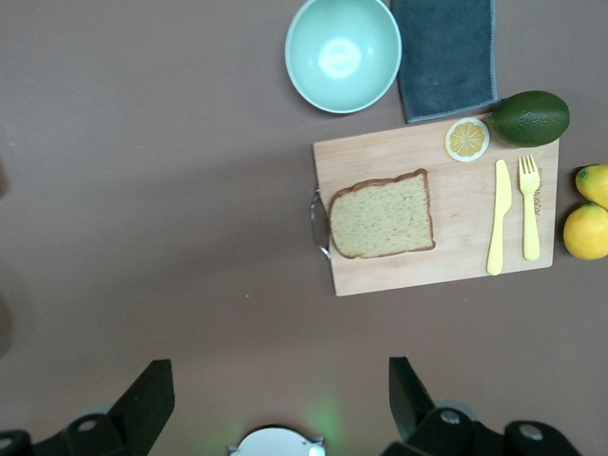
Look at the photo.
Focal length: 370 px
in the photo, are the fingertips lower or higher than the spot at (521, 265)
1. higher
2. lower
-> 2
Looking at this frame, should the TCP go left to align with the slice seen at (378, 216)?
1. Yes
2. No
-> 2
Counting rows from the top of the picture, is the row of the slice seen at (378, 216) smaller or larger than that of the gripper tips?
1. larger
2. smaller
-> 2
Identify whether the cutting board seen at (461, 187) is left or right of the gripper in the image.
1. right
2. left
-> 1
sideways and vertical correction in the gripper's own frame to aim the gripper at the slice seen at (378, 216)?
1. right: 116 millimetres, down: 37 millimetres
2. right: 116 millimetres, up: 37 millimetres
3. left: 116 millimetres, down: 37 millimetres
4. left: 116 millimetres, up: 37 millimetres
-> 2
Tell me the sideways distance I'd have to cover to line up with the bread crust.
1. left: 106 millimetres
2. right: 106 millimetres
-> 2
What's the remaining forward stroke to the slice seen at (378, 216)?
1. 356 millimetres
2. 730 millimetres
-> 1
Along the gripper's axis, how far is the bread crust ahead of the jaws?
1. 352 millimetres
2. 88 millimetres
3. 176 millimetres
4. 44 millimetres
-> 1
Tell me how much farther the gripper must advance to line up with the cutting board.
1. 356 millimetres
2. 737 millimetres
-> 1
